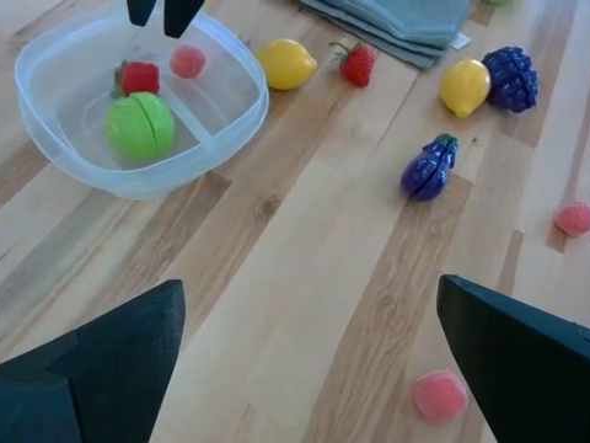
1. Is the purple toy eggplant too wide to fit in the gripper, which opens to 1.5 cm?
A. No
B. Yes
B.
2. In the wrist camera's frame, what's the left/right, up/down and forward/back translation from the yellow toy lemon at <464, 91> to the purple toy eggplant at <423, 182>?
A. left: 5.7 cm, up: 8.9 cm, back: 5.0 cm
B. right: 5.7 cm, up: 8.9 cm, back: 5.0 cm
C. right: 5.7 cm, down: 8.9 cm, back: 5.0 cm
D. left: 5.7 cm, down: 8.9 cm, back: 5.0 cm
D.
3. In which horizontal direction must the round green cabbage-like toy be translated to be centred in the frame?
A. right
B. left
A.
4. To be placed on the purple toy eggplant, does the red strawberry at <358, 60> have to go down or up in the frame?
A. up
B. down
B.
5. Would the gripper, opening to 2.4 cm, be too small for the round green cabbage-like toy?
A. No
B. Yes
B.
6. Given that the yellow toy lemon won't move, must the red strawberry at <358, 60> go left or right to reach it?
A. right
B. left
A.
